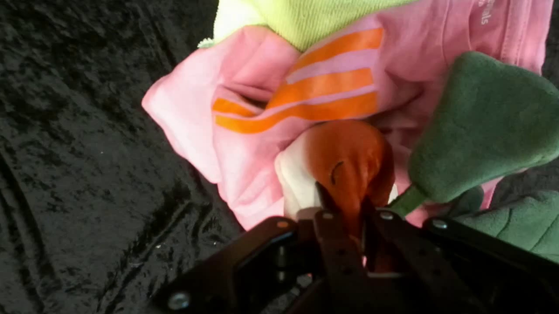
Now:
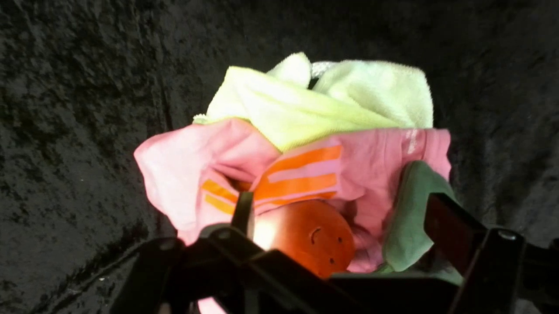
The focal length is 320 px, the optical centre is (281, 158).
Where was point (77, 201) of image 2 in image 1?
[105, 176]
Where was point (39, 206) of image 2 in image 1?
[70, 190]
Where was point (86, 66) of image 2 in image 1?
[53, 16]
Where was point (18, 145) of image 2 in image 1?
[22, 132]
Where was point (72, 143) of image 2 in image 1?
[75, 115]
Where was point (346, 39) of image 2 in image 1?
out of view
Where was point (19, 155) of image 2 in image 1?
[27, 142]
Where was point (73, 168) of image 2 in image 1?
[88, 143]
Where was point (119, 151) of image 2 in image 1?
[128, 111]
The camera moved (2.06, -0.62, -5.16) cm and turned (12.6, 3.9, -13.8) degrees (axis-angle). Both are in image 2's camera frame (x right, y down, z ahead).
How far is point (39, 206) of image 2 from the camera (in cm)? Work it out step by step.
In image 1: (70, 190)
Lens distortion: small
Without the rotation = (70, 190) rotated by (-12.6, -3.9, 13.8) degrees = (20, 207)
Parallax in x = 20 - 39 = -19 px
Pixels from centre = 20 - 281 = -261 px
Depth = (focal length * move right - pixels from centre * move ahead) / parallax = (320 * 2.06 - (-261) * (-5.16)) / (-19) = (659.2 - 1346.76) / (-19) = -687.56 / (-19) = 36.2 cm
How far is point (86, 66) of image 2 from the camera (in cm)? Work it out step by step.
In image 1: (53, 16)
Lens distortion: small
Without the rotation = (53, 16) rotated by (-12.6, -3.9, 13.8) degrees = (72, 40)
Parallax in y = 40 - 66 = -26 px
Pixels from centre = 40 - 158 = -118 px
Depth = (focal length * move down - pixels from centre * move ahead) / parallax = (320 * (-0.62) - (-118) * (-5.16)) / (-26) = (-198.4 - 608.88) / (-26) = -807.28 / (-26) = 31.0 cm
